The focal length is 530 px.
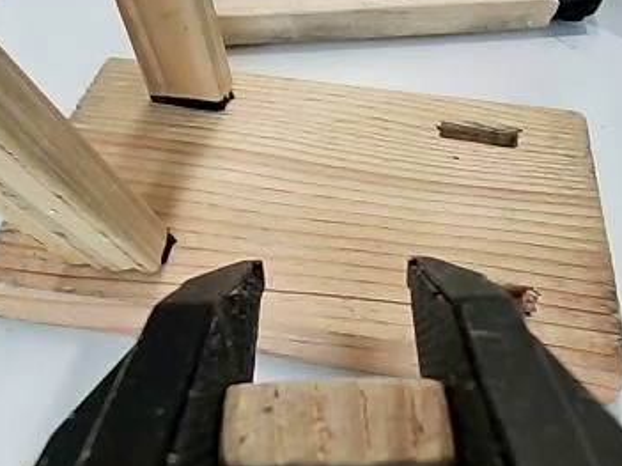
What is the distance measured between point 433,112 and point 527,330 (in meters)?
0.186

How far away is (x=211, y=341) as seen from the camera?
7.1cm

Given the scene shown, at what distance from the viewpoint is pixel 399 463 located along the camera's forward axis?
0.064 metres

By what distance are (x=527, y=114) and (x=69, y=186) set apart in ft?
0.625

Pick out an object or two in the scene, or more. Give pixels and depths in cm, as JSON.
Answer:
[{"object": "crossbar stub", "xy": [337, 426], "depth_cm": 6.6}]

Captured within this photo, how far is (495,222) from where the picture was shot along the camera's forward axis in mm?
203

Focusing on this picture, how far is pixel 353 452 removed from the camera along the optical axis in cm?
6.5

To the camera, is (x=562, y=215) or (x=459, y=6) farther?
(x=459, y=6)

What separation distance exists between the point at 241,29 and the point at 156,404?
278 millimetres

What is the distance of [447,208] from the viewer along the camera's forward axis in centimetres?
20.7

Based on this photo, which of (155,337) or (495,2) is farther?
(495,2)

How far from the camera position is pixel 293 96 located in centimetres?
24.4

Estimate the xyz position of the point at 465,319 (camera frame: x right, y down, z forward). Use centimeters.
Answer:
(2.1, 1.2, 7.2)

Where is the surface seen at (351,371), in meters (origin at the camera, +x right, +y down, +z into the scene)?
(0.015, 0.050, 0.194)

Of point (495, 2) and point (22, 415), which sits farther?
point (495, 2)

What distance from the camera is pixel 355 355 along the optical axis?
0.184m

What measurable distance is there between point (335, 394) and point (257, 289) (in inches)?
1.38

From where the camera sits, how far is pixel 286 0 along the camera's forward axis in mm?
305
